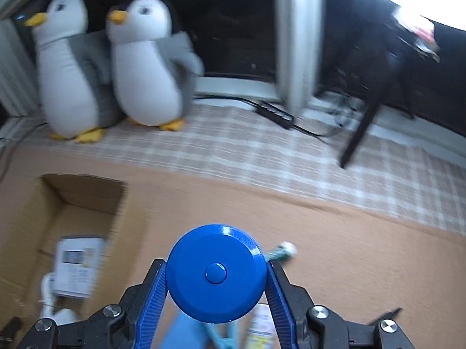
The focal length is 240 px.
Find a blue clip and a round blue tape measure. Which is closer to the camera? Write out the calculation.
Blue clip: at (225, 347), depth ≈ 18.0 cm
Round blue tape measure: at (215, 267), depth ≈ 10.7 cm
Comparison: 10.7 < 18.0
Closer to the camera: round blue tape measure
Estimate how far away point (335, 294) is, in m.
0.201
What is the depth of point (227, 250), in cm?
11.0
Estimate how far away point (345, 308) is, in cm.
19.2
